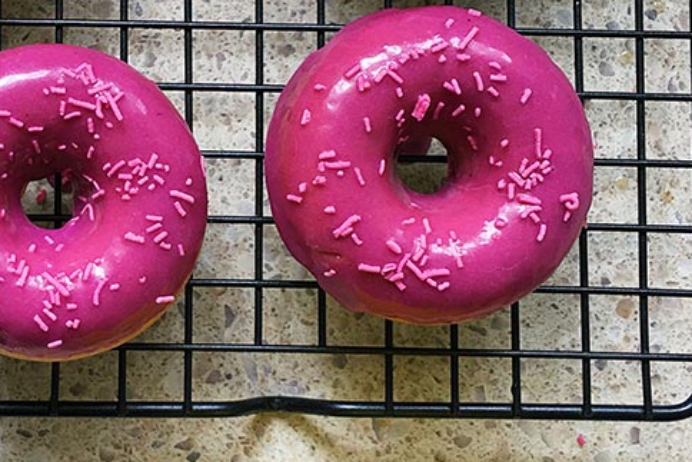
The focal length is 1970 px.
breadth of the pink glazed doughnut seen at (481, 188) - 7.7 cm
